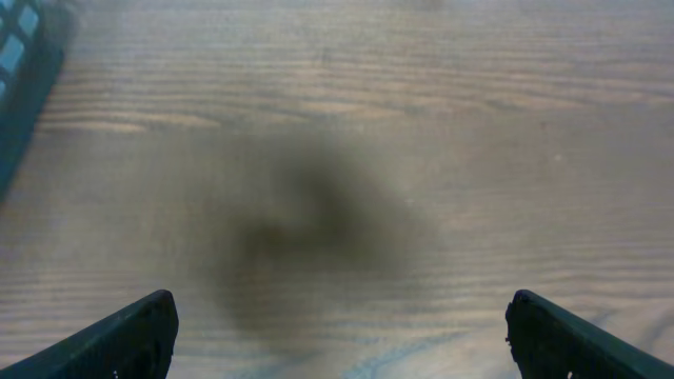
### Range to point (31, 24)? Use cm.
The camera is 26.7 cm from point (31, 24).

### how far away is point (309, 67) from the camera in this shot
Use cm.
I'd estimate 32.3 cm.

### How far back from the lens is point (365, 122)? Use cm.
Roughly 30.1 cm.

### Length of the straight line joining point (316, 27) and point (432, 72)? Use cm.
Straight line: 12.5 cm.

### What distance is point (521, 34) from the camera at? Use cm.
Close to 36.1 cm.

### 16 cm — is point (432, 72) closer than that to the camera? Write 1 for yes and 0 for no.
0

